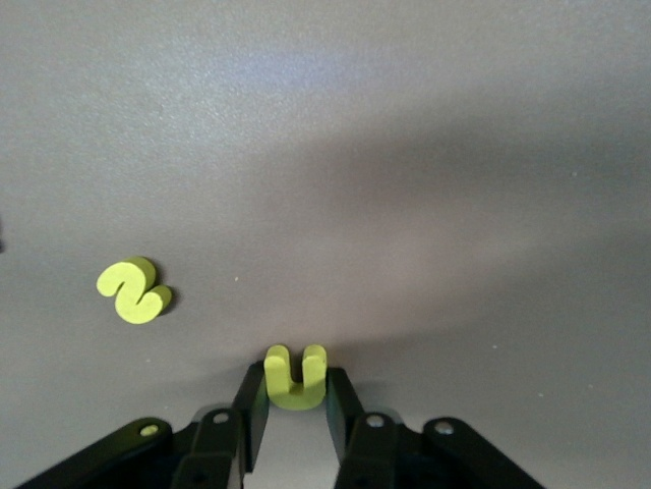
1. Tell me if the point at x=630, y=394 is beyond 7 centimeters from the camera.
Yes
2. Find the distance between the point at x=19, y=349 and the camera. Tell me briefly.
16.6 centimeters or so.
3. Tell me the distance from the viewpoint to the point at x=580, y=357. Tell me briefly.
14.3 centimeters.
